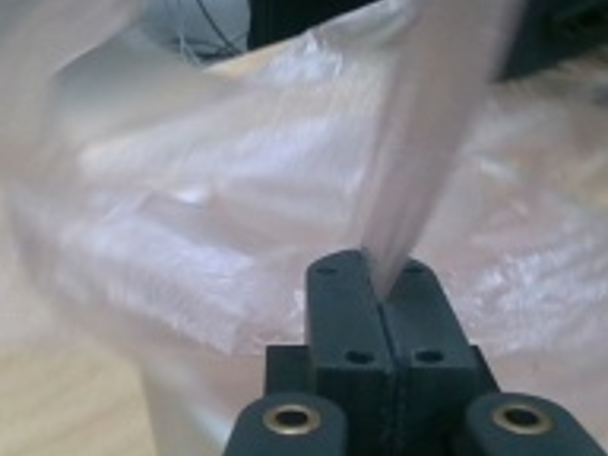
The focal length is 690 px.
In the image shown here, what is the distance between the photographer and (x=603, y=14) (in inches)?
6.64

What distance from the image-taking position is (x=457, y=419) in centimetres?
7.9

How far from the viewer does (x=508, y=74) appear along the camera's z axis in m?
0.177

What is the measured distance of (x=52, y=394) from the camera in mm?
319

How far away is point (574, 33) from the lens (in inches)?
6.67

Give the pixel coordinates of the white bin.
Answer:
(191, 438)

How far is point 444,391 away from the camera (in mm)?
79

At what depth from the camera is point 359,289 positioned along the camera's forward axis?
102 mm
